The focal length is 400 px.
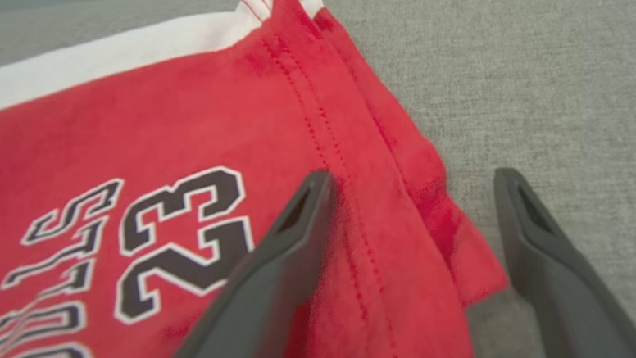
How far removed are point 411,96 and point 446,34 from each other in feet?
0.13

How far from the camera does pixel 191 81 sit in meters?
0.17

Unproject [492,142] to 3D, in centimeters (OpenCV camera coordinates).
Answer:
(5.9, -1.2, 13.0)

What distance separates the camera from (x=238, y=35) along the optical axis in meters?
0.18

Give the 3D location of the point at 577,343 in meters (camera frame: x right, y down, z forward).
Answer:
(0.041, 0.027, 0.060)

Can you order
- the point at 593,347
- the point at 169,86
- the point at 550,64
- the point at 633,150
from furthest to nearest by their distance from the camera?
the point at 169,86 → the point at 550,64 → the point at 633,150 → the point at 593,347

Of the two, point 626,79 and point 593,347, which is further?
point 626,79

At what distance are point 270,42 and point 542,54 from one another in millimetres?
111

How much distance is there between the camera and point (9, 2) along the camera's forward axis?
58.3 cm

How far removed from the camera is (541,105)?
5.28 inches

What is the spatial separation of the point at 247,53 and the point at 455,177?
3.88 inches

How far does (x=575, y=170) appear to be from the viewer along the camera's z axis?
0.12 meters

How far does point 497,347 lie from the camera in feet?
0.32

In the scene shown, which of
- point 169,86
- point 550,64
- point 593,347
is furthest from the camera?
point 169,86

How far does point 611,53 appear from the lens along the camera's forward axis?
13.9 centimetres

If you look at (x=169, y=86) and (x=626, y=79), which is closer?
(x=626, y=79)

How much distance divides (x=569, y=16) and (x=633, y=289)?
119mm

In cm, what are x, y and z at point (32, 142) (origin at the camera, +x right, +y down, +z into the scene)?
(-10.4, -1.4, 17.0)

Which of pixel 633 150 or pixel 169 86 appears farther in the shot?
pixel 169 86

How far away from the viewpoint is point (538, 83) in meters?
0.14

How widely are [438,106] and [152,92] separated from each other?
0.368 feet

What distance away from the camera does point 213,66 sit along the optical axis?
17.3 centimetres
